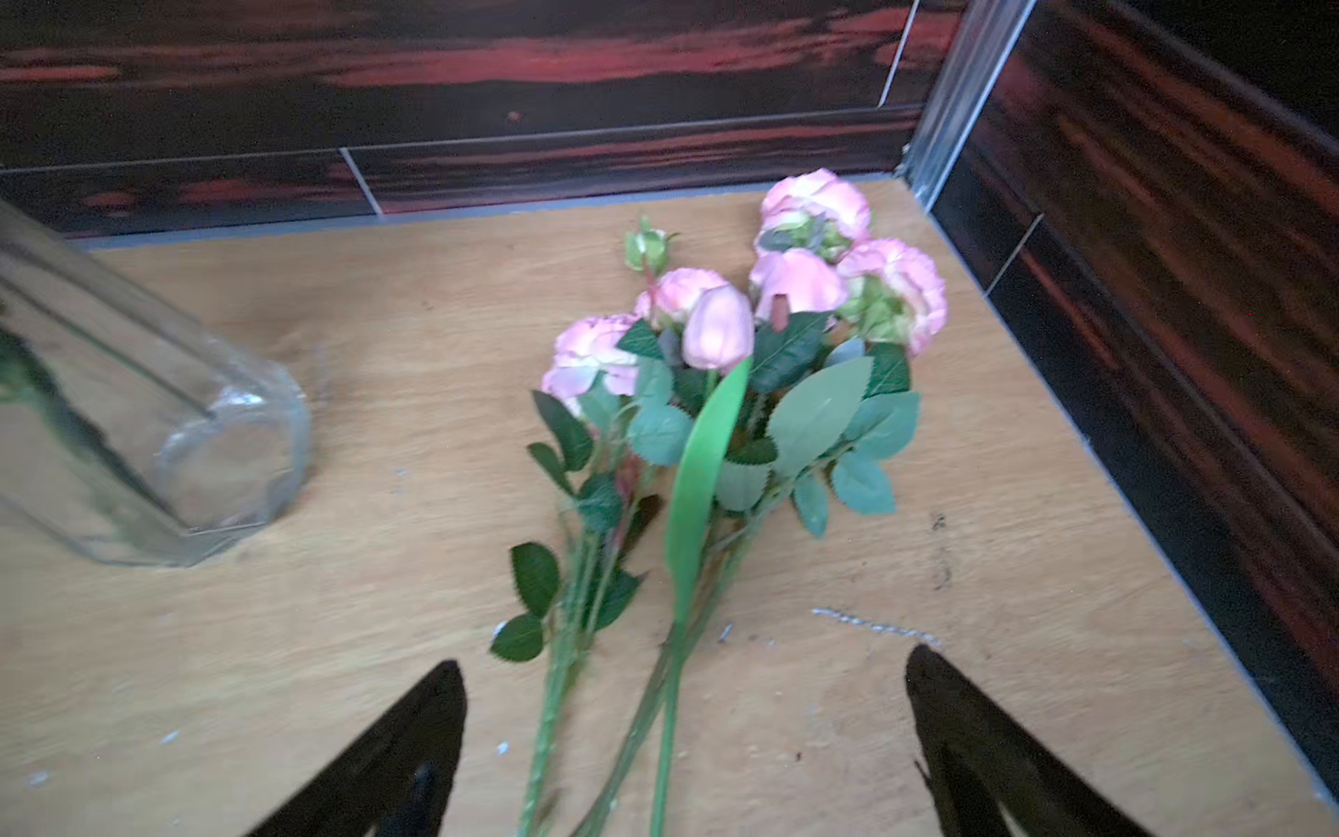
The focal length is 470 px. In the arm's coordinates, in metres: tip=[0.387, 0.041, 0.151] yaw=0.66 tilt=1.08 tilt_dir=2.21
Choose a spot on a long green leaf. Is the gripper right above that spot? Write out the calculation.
Long green leaf: at (704, 451)
Where the gripper would land: (669, 730)
Gap right in the image ≈ 0.012 m
Gap up in the image ≈ 0.091 m
Image right, in the arm's axes = (cos(yaw), sin(yaw)) = (cos(0.66), sin(0.66)) = (0.790, 0.613)
Image up, in the arm's axes = (-sin(yaw), cos(yaw)) = (-0.613, 0.790)
Move = gap right * image right + gap up * image up = 0.012 * (0.790, 0.613) + 0.091 * (-0.613, 0.790) = (-0.046, 0.079) m
New position = tip + move = (0.387, 0.041) + (-0.046, 0.079) = (0.341, 0.120) m
Distance to move = sqrt((-0.046)^2 + 0.079^2) = 0.091 m
Lined up (within 0.02 m)? 0.091 >= 0.02, so no
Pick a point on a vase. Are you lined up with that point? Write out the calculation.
Vase: at (155, 431)
Where the gripper would land: (669, 730)
Gap right in the image ≈ -0.228 m
Gap up in the image ≈ 0.098 m
Image right, in the arm's axes = (cos(yaw), sin(yaw)) = (cos(0.66), sin(0.66)) = (0.790, 0.613)
Image up, in the arm's axes = (-sin(yaw), cos(yaw)) = (-0.613, 0.790)
Move = gap right * image right + gap up * image up = -0.228 * (0.790, 0.613) + 0.098 * (-0.613, 0.790) = (-0.240, -0.062) m
New position = tip + move = (0.387, 0.041) + (-0.240, -0.062) = (0.147, -0.021) m
Distance to move = sqrt((-0.240)^2 + (-0.062)^2) = 0.248 m
Lined up (within 0.02 m)? 0.248 >= 0.02, so no
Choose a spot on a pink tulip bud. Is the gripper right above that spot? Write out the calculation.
Pink tulip bud: at (718, 335)
Where the gripper would land: (669, 730)
Gap right in the image ≈ 0.020 m
Gap up in the image ≈ 0.146 m
Image right, in the arm's axes = (cos(yaw), sin(yaw)) = (cos(0.66), sin(0.66)) = (0.790, 0.613)
Image up, in the arm's axes = (-sin(yaw), cos(yaw)) = (-0.613, 0.790)
Move = gap right * image right + gap up * image up = 0.020 * (0.790, 0.613) + 0.146 * (-0.613, 0.790) = (-0.074, 0.128) m
New position = tip + move = (0.387, 0.041) + (-0.074, 0.128) = (0.313, 0.169) m
Distance to move = sqrt((-0.074)^2 + 0.128^2) = 0.148 m
Lined up (within 0.02 m)? 0.148 >= 0.02, so no
